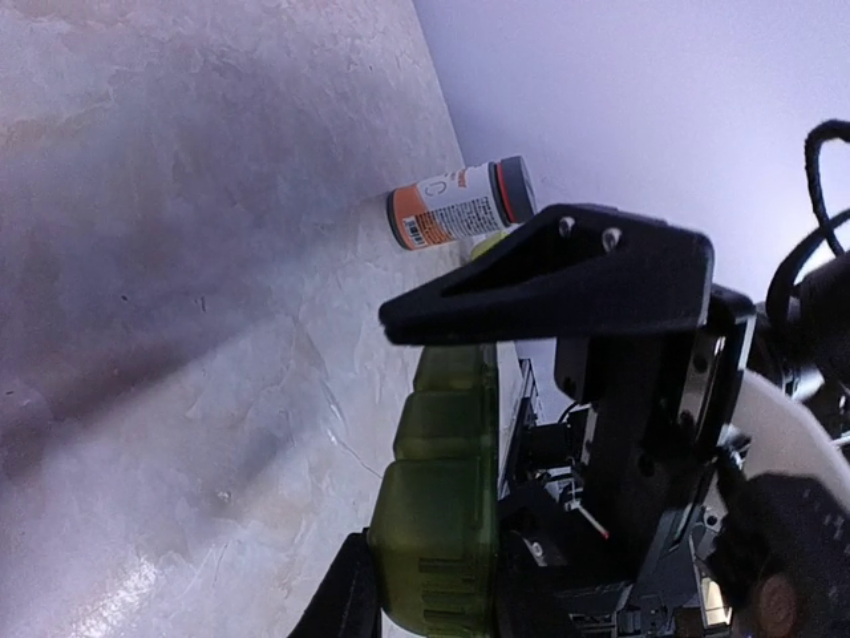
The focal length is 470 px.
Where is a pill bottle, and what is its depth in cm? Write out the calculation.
Location: (476, 200)
Opposite edges: (390, 221), (531, 187)
Size in pixels = √((531 - 390)² + (221 - 187)²) = 145 px
Real size ≈ 10.9 cm
Depth = focal length × real size / size in pixels = 470 × 10.9 / 145 = 35.3 cm
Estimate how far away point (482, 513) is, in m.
0.080
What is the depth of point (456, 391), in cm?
11.6
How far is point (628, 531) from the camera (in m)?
0.139
